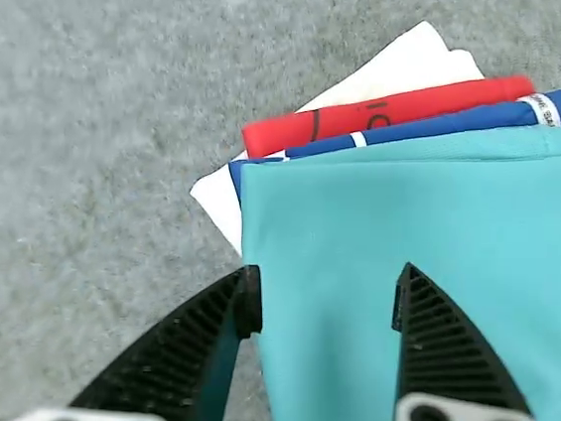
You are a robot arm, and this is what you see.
Q: The white shirt at x=419, y=56 nearer to the lens than the blue shirt at x=449, y=127? (Y/N)
A: N
Q: i need the depth for the spot at pixel x=446, y=403
Answer in mm.
A: 77 millimetres
Q: So is the red shirt at x=389, y=116 further from the camera than 100 millimetres, would you say? (Y/N)
A: Y
Q: Hey, which is nearer the camera, the spot at pixel x=243, y=95 or the spot at pixel x=190, y=420?
A: the spot at pixel x=190, y=420
Q: Quick one: depth of the spot at pixel x=68, y=260, in mm?
A: 226 millimetres
Q: For this image, determine the depth of the spot at pixel x=253, y=88. Answer in mm.
A: 254 millimetres
